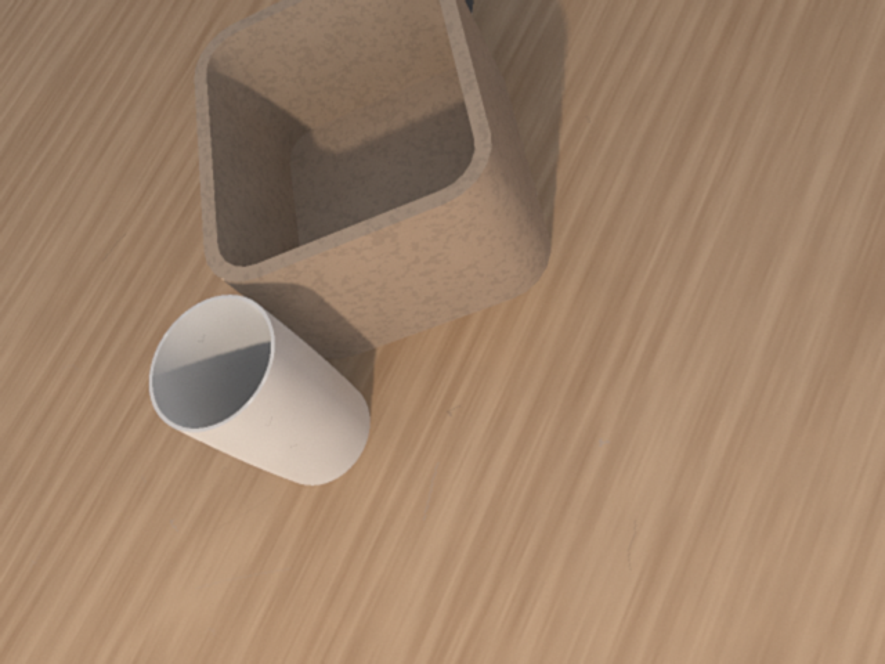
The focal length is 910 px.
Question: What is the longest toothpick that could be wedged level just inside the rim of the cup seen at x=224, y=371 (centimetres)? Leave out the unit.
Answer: 4.6

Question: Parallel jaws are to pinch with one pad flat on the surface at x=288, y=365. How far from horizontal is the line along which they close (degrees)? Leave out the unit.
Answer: 0

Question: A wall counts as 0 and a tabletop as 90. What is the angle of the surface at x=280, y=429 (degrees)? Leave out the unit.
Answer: 1

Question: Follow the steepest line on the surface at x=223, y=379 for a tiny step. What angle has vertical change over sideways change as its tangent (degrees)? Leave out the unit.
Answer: 88

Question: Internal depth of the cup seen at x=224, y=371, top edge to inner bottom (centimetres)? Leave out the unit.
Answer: 7.2

